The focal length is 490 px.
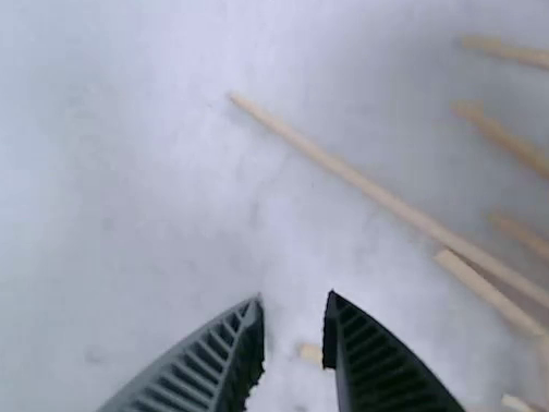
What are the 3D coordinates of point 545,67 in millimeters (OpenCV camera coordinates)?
(86, -44, 158)

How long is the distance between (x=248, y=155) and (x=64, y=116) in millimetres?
71

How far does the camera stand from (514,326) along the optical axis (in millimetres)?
150

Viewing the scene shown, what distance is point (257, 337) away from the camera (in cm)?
13.0

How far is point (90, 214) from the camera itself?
0.581 feet

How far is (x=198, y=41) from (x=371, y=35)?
0.06 meters

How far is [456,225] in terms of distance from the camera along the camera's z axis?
0.16m

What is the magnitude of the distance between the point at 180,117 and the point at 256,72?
3.1 cm

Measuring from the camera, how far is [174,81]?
0.18 m

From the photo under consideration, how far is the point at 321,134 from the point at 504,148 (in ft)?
0.19

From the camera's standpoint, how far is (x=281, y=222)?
6.51 inches

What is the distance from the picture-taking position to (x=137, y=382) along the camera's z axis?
3.90 inches

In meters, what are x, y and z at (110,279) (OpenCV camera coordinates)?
(-0.057, 0.026, 0.173)

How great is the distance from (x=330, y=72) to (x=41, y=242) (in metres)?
0.12

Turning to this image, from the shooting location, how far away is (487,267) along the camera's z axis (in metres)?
0.15

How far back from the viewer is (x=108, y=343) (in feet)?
0.56

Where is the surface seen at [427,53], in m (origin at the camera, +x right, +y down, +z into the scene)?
(0.051, -0.051, 0.166)
